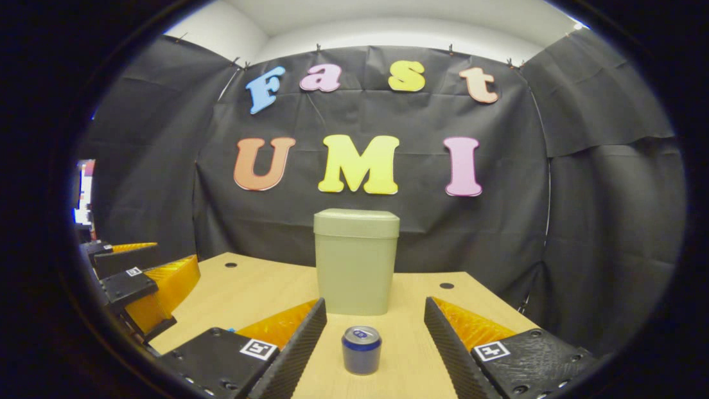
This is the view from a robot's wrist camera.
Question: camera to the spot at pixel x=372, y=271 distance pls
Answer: 17.6 in

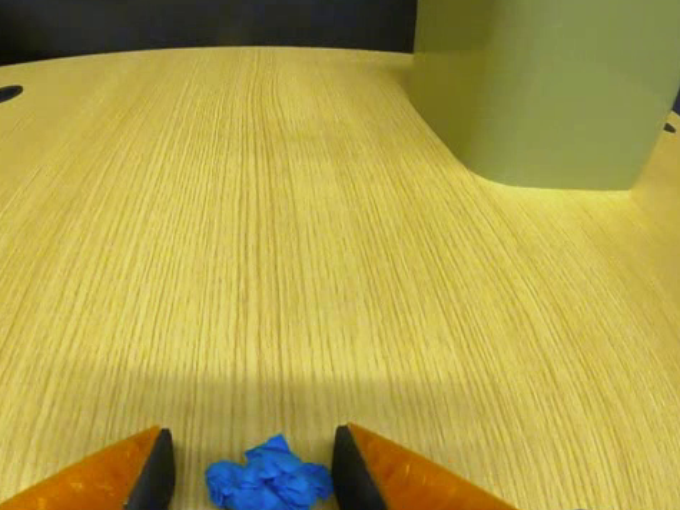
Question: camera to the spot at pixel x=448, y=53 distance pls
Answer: 11.5 in

